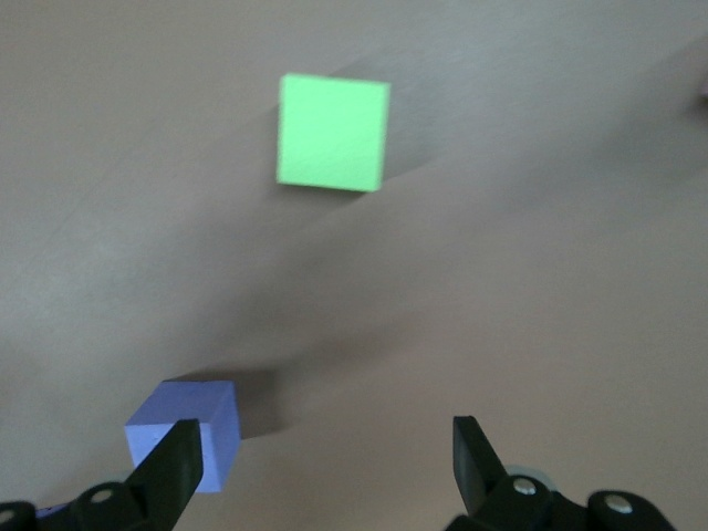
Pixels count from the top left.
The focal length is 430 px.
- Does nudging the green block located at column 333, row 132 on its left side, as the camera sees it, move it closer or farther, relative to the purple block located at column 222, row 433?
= farther
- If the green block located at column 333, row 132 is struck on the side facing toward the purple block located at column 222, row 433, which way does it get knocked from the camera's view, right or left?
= right
